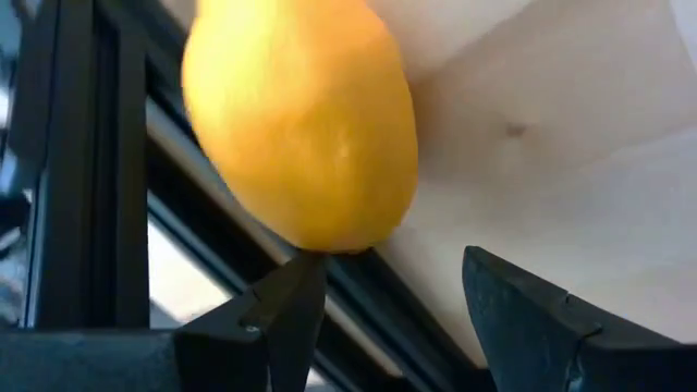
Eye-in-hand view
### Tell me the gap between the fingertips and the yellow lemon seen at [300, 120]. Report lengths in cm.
~5.1 centimeters

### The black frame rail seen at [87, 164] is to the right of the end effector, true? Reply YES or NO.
NO

